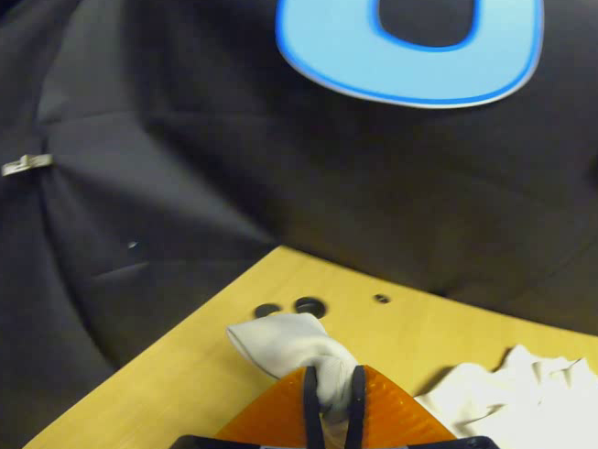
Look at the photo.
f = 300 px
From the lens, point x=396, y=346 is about 14 in away.
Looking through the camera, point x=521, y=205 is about 12 in away.
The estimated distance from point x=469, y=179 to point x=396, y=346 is 11 in.
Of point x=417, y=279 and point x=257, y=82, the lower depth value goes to point x=257, y=82.
